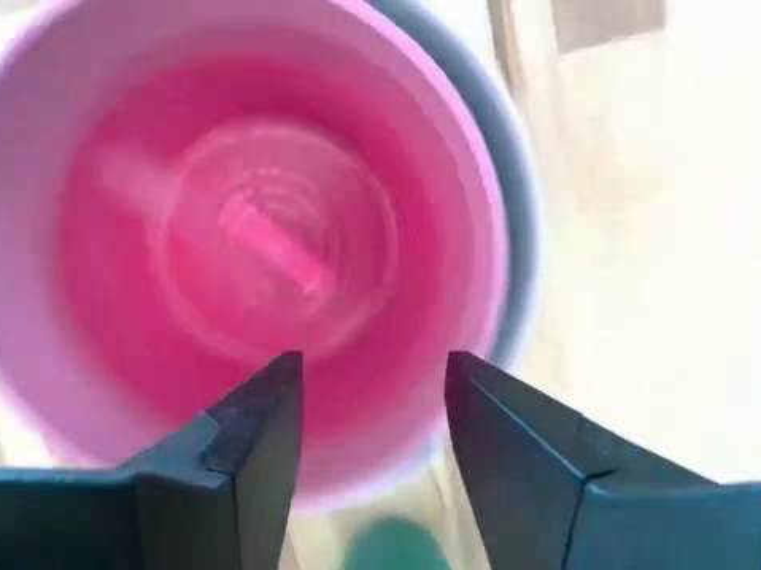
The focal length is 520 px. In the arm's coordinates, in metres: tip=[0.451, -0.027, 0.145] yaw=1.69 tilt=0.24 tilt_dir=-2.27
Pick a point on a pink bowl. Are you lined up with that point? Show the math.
Pink bowl: at (226, 205)
Spot straight below the gripper: (390, 304)
Offset right in the picture ≈ -0.064 m
Offset up in the picture ≈ 0.036 m
Picture right, in the arm's axes = (cos(yaw), sin(yaw)) = (cos(1.69), sin(1.69)) = (-0.119, 0.993)
Picture up, in the arm's axes = (-sin(yaw), cos(yaw)) = (-0.993, -0.119)
Move = offset right × picture right + offset up × picture up = -0.064 × (-0.119, 0.993) + 0.036 × (-0.993, -0.119) = (-0.028, -0.068) m
Goal = tip + move = (0.451, -0.027) + (-0.028, -0.068) = (0.423, -0.095) m
Distance to move = √((-0.028)² + (-0.068)²) = 0.074 m
Lined up (within 0.02 m)? 0.074 ≥ 0.02, so no
